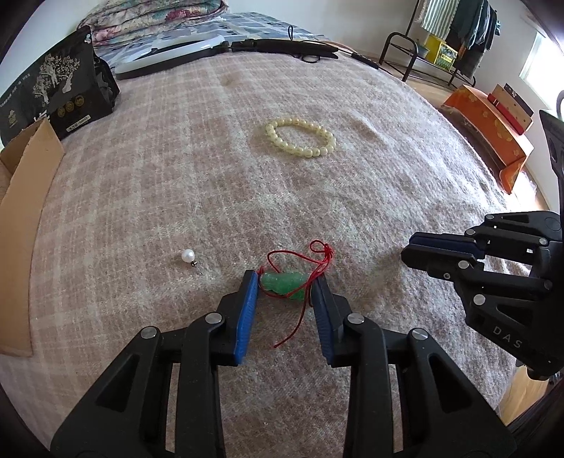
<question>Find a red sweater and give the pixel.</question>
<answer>I can't answer that: there isn't a red sweater in the photo.</answer>
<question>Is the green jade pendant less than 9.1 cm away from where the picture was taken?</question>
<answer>No.</answer>
